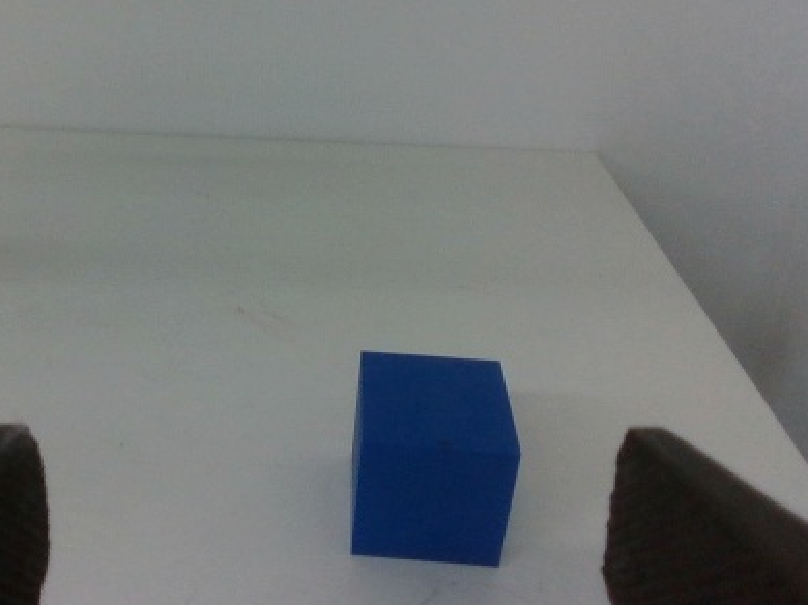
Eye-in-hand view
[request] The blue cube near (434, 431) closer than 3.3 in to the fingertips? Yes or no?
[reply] no
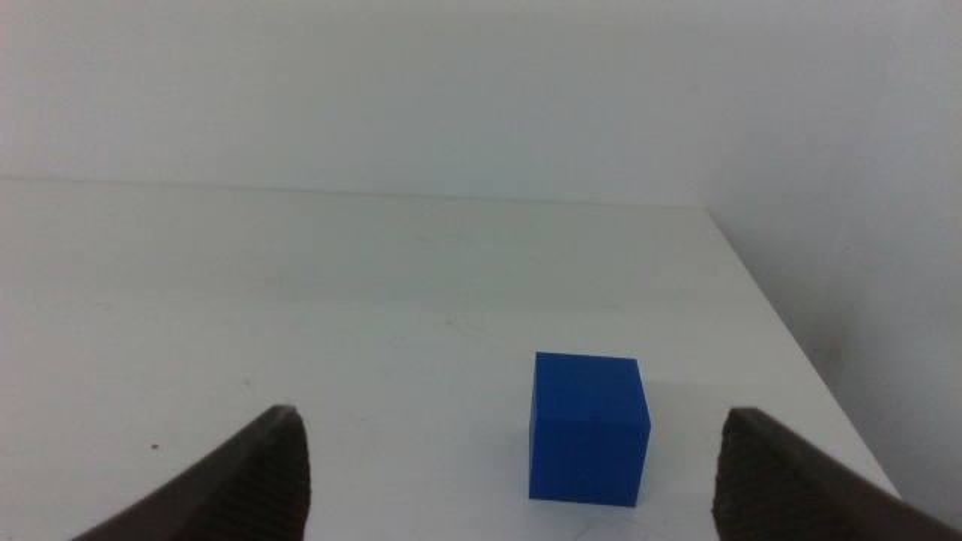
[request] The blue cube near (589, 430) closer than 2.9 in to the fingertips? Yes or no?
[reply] no
